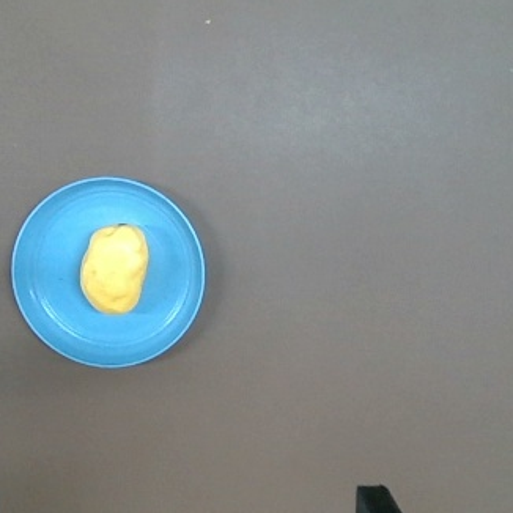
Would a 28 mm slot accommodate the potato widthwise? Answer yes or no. no
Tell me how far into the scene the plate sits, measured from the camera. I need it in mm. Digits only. 640
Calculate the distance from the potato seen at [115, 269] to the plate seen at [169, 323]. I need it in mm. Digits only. 86
